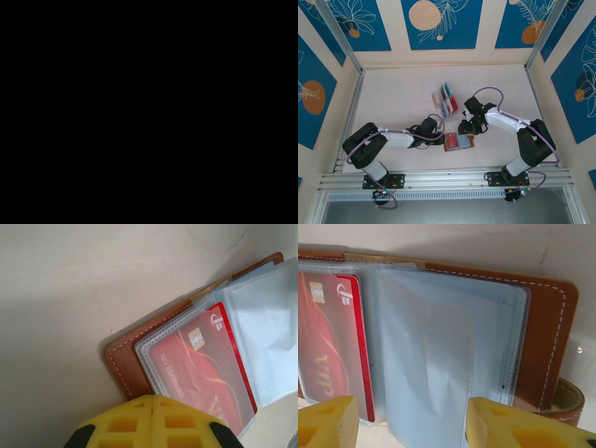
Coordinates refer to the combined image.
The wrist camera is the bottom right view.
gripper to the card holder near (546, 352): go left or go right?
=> Right
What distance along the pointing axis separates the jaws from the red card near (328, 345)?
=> 5.8 centimeters
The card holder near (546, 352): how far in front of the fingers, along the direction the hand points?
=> 1.9 centimeters
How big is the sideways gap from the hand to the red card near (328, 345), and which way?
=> 4.6 centimeters left
